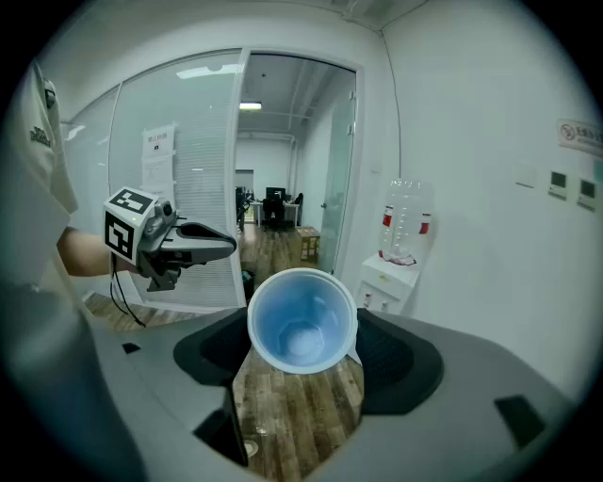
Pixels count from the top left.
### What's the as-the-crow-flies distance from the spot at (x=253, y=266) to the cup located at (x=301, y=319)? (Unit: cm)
219.9

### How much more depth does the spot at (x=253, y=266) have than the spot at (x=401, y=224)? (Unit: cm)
152.3

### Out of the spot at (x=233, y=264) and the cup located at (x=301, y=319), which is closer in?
cup located at (x=301, y=319)

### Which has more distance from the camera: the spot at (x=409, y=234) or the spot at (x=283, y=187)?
spot at (x=283, y=187)

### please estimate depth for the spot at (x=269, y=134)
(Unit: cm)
366.3

